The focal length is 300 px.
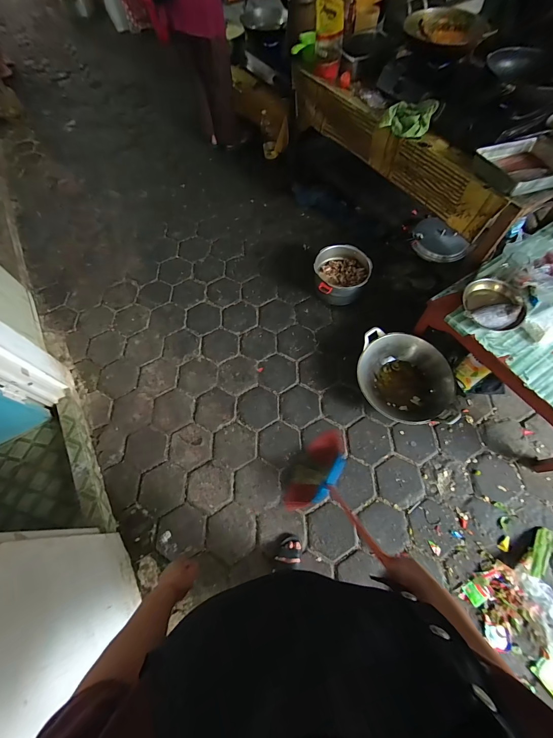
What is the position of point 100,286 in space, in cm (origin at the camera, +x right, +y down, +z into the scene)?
(-103.1, -48.5, 176.2)

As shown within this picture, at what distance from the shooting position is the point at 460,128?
1.19 m

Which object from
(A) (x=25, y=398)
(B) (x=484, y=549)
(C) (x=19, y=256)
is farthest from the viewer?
(C) (x=19, y=256)

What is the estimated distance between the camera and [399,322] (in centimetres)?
176.8

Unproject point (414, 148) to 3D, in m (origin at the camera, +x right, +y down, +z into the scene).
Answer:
(0.586, -0.933, 1.278)

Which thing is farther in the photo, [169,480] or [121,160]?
[121,160]

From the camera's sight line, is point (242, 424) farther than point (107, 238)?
No

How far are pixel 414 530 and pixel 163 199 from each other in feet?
7.85

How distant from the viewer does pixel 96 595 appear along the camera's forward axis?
936 millimetres

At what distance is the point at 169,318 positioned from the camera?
1.67m

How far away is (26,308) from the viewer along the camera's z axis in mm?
1579

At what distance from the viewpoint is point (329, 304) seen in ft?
5.41

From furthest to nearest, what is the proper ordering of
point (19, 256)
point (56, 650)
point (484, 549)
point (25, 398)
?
point (19, 256)
point (25, 398)
point (484, 549)
point (56, 650)

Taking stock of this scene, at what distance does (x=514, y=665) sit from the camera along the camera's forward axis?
100.7 cm

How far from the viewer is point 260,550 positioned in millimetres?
1190

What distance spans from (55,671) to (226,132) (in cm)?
276.6

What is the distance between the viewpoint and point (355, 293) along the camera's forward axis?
60.31 inches

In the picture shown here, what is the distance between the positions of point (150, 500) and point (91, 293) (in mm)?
1219

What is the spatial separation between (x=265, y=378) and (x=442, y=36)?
174.3cm

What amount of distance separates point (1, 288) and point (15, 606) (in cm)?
139.4

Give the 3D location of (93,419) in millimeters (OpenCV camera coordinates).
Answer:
(-877, 242, 1444)

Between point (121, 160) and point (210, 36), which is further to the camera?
point (121, 160)

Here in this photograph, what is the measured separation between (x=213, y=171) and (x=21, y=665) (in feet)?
8.26
